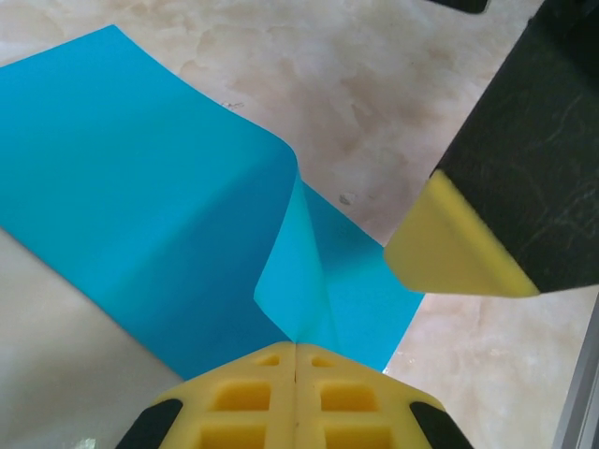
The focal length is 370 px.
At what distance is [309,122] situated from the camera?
0.623ft

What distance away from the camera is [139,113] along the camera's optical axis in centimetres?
15.7

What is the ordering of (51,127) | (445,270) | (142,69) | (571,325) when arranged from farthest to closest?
1. (571,325)
2. (142,69)
3. (51,127)
4. (445,270)

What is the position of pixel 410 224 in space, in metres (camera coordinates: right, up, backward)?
(0.031, 0.001, -0.098)

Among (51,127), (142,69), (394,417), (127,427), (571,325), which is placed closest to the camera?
(394,417)

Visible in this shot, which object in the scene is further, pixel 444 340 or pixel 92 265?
pixel 444 340

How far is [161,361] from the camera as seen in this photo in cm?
12.4

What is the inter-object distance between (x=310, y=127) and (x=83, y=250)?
0.387ft

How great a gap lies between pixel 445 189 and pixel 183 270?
9.6 centimetres

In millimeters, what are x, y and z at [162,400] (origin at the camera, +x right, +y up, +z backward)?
(-23, -30, -63)

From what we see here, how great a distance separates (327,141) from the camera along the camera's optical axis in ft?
0.620

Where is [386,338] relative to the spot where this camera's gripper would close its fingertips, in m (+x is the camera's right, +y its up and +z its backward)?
(0.039, -0.013, -0.062)

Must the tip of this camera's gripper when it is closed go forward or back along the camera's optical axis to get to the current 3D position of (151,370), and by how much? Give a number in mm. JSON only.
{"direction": "forward", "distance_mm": 28}

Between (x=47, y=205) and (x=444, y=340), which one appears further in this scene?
(x=444, y=340)

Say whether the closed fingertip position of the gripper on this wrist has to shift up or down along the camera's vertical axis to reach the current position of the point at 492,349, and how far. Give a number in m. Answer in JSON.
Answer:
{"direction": "down", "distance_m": 0.024}

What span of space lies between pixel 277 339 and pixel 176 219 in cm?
6.1

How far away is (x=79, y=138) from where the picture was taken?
143mm

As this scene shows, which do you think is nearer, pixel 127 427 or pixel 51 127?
pixel 127 427

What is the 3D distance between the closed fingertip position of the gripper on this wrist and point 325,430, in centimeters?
3.8

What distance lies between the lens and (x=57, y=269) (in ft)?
0.403

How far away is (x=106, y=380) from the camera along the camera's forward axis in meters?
0.116

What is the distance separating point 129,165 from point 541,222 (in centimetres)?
13.8

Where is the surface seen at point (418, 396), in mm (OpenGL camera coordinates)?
(23, -30, -66)

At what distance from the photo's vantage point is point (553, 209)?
0.241 feet

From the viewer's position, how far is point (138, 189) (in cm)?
14.4

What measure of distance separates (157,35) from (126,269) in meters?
0.118

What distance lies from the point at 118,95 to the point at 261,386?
0.140 metres
